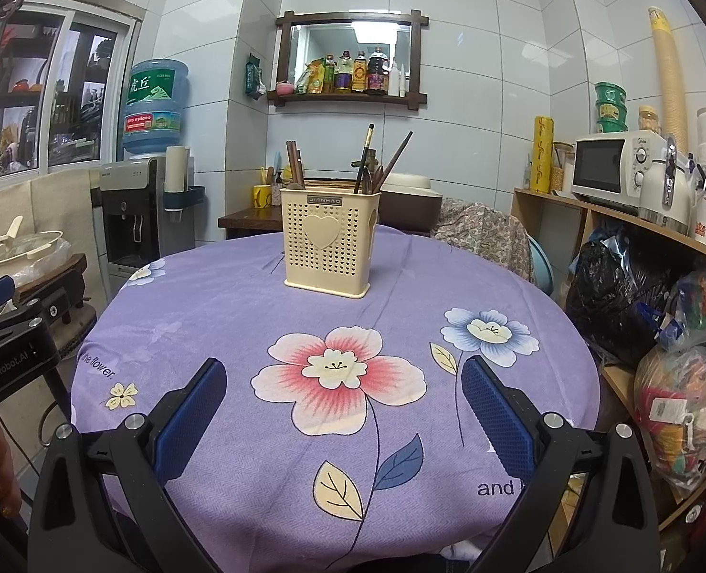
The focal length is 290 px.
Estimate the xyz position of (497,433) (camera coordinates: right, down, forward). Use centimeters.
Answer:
(4.7, 4.9, 7.9)

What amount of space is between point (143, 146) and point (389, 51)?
1205 millimetres

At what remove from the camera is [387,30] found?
1.05m

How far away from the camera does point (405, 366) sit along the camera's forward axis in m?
0.30

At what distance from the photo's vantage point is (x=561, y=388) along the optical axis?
252 millimetres

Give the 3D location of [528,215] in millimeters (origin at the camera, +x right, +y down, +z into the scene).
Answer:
(917, -357, 1301)

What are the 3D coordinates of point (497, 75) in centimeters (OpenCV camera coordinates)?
(74.4, -105.1, 106.3)

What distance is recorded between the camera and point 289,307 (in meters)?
0.40

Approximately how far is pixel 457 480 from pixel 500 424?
13.5cm

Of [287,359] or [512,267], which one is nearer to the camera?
[287,359]

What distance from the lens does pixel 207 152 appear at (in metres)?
1.00

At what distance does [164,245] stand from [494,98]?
163.4cm

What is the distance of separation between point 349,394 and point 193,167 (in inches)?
46.20

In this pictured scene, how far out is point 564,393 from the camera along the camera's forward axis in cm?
24.3

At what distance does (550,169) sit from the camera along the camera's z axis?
3.360 ft

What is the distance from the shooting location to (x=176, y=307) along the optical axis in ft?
1.20

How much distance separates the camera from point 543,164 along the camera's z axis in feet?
3.35

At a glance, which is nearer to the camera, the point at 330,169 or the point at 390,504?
the point at 390,504

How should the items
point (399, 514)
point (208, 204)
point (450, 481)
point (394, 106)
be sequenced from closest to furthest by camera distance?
point (399, 514), point (450, 481), point (208, 204), point (394, 106)

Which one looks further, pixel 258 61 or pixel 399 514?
pixel 258 61

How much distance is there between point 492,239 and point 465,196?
0.50m

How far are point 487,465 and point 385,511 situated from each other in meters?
0.09

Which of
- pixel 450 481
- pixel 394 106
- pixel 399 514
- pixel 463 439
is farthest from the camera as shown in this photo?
pixel 394 106
